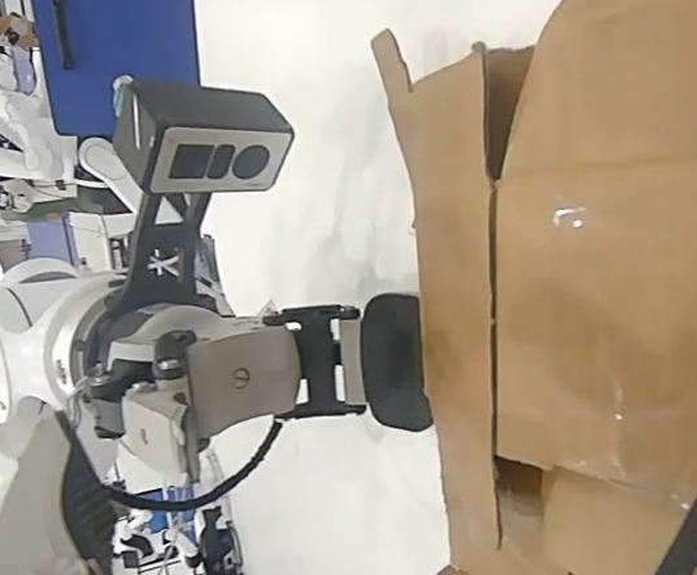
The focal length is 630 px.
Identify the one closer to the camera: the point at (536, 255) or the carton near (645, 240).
The carton near (645, 240).
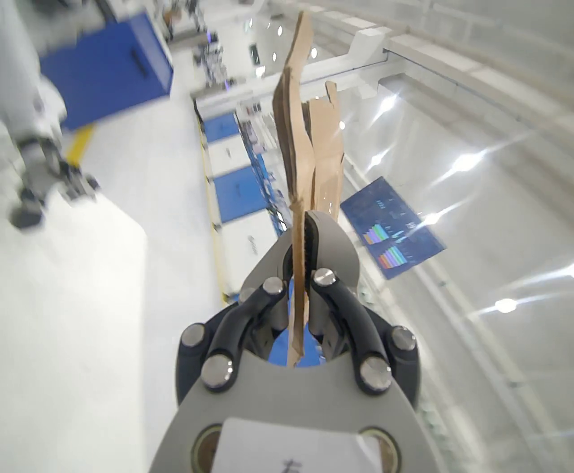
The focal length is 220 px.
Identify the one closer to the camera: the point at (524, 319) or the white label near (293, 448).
The white label near (293, 448).
